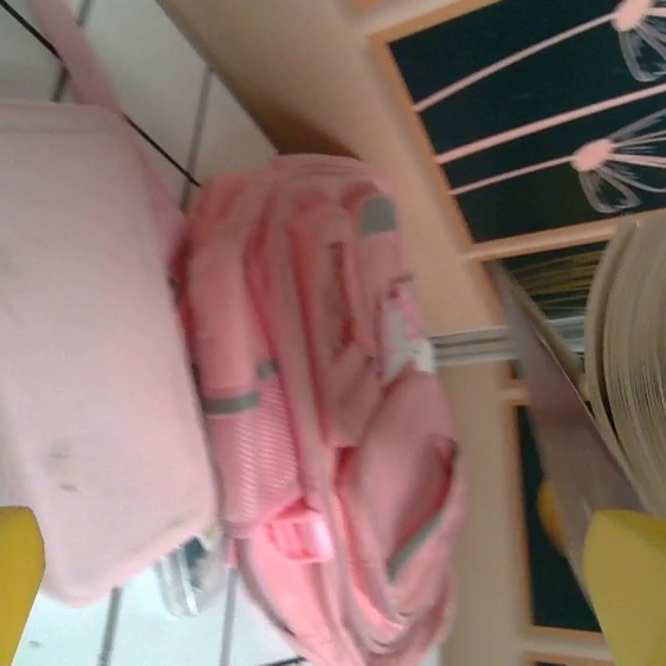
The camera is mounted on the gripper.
Input: Up or down: where is the pink strap at 89,79 in the image relative to the pink backpack at 336,451?
Options: up | down
Output: up
Input: The pink strap at 89,79 is the target. Which way does the pink backpack at 336,451 have to move in the image to reach it, right or left?
Options: right | left
Output: left
